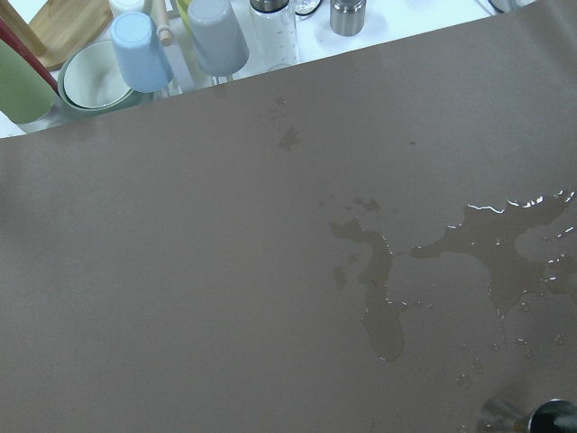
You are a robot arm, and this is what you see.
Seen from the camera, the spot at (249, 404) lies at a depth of 41.2 cm.
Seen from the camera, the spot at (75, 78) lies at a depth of 64.4 cm.
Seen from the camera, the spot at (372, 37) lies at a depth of 69.2 cm.
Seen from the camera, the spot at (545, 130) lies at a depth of 49.3 cm.
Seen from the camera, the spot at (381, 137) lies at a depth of 50.7 cm.
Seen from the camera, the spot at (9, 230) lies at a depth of 50.2 cm.
